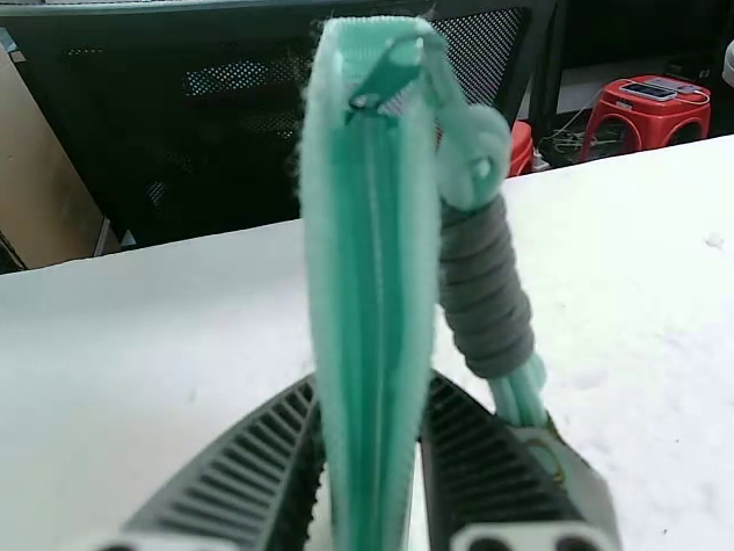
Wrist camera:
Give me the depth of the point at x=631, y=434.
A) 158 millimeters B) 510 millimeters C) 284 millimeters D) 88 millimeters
C) 284 millimeters
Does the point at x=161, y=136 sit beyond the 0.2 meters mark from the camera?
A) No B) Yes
B) Yes
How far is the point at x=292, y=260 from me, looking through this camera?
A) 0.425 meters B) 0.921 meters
A) 0.425 meters
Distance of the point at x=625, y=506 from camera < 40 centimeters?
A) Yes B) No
A) Yes
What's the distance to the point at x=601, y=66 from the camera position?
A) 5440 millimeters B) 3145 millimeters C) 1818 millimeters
C) 1818 millimeters
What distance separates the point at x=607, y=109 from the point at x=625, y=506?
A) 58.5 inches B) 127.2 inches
A) 58.5 inches
